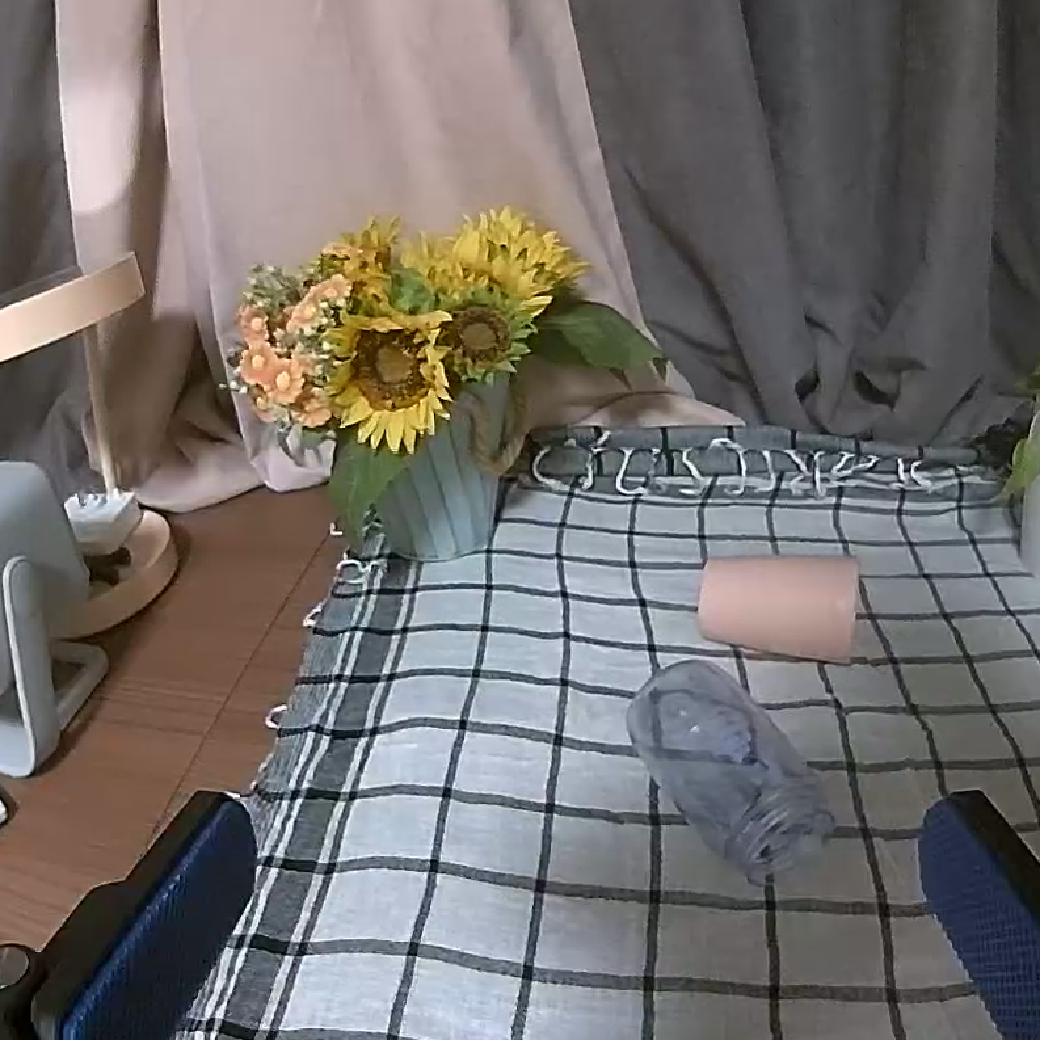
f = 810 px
Carrying the pink cup at (778,607) to the sunflower vase at (430,415) means a horizontal move to the left in the frame.
the on-screen vertical direction for getting the pink cup at (778,607) to the checked cloth at (546,939) is down
To reach the pink cup at (778,607), the checked cloth at (546,939) would have to move horizontally in the image, toward the right.
Sliding the sunflower vase at (430,415) over to the checked cloth at (546,939) would move it in the image in this vertical direction: down.
